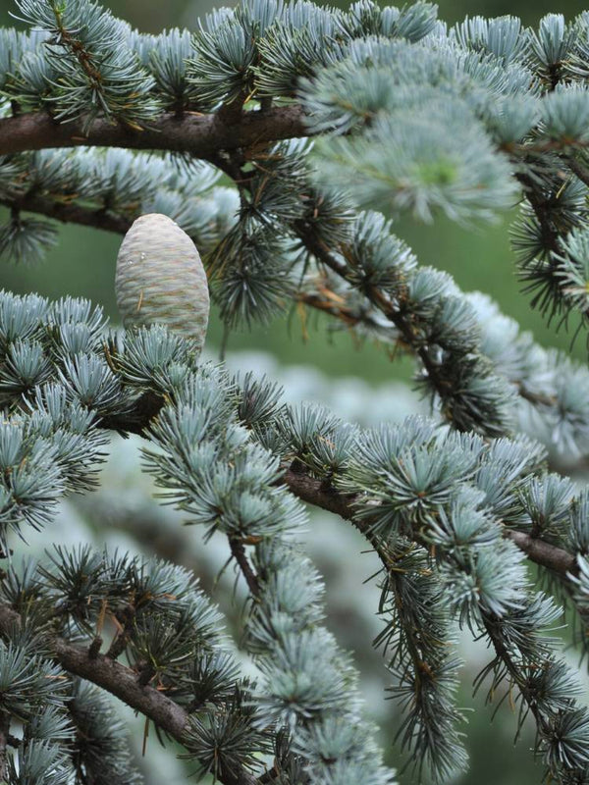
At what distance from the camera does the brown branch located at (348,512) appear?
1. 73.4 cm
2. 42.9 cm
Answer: 1.
